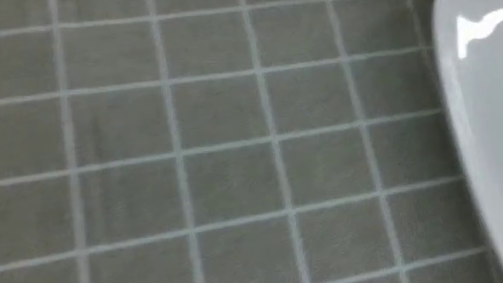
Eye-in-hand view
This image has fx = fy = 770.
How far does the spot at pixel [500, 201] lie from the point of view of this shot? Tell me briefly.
In this image, the depth of the spot at pixel [500, 201] is roughly 38.2 centimeters.
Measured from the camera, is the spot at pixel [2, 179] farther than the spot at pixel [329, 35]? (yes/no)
No.
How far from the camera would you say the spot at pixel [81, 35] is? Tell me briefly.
The distance between the lens and the spot at pixel [81, 35] is 41.4 centimeters.
